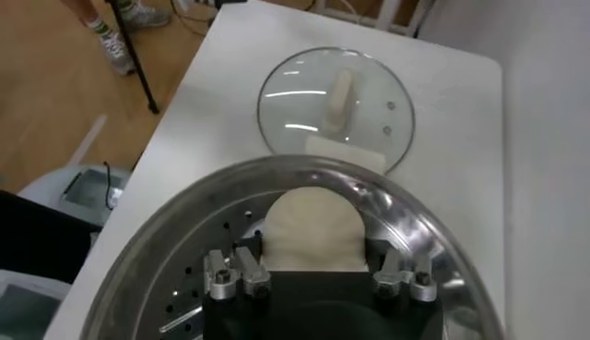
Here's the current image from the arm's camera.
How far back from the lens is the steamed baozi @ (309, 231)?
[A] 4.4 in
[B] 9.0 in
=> B
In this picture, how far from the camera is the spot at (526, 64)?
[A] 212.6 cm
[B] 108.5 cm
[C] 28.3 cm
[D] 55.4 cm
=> D
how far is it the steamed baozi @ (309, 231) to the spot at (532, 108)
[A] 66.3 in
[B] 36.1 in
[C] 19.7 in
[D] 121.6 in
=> C
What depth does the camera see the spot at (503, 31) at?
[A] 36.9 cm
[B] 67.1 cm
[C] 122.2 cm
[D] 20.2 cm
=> B
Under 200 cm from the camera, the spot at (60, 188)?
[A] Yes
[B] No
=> A
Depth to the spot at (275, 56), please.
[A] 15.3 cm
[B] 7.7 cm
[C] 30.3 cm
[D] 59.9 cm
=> D
